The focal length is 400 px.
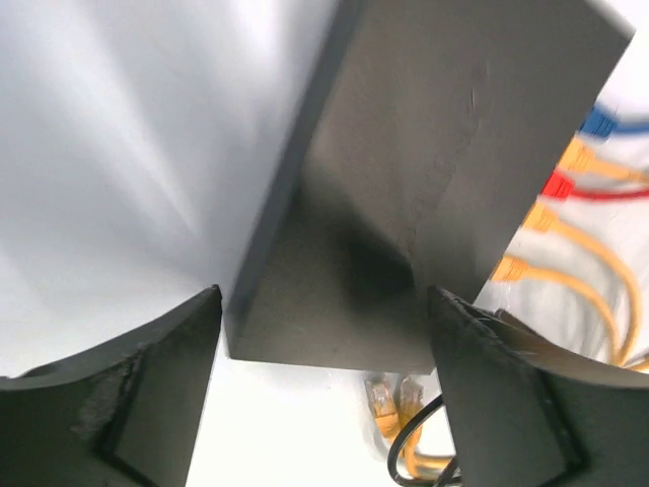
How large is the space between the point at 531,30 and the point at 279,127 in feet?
0.287

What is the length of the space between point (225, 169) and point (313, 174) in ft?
0.114

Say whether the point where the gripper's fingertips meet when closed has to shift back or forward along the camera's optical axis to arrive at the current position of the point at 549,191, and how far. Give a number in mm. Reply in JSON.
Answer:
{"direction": "forward", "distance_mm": 24}

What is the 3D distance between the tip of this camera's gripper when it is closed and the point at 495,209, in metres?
0.076

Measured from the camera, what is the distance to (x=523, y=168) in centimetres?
15.2

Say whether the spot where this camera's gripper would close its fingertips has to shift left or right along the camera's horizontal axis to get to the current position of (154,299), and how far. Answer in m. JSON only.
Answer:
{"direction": "left", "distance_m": 0.065}

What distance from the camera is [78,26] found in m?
0.107

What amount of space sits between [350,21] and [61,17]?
7.8 cm

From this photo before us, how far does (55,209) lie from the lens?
0.413 feet

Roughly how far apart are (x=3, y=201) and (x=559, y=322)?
0.289 meters

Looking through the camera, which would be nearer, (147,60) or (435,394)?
(147,60)

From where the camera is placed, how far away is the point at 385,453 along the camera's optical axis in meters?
0.257

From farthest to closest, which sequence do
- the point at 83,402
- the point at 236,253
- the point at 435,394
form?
the point at 435,394 → the point at 236,253 → the point at 83,402

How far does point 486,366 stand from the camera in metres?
0.092

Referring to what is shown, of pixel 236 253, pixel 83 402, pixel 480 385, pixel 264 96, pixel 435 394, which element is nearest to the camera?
pixel 83 402

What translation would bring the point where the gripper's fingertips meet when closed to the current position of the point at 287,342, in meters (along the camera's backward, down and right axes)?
(-0.005, 0.020, -0.014)

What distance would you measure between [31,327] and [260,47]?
4.96 inches

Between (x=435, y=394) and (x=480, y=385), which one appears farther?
(x=435, y=394)

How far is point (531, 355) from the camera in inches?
3.21

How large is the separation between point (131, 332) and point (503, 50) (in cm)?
13.8

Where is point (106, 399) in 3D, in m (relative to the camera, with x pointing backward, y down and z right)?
(-0.071, 0.028, -0.040)

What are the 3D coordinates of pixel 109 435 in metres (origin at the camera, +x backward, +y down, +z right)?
(-0.071, 0.034, -0.040)

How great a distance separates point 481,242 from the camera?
0.163m

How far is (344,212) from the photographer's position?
13.5 cm

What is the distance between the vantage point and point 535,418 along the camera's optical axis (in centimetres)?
7.1

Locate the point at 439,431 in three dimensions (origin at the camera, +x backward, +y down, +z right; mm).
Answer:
(-267, 126, 76)

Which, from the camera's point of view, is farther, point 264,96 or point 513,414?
point 264,96
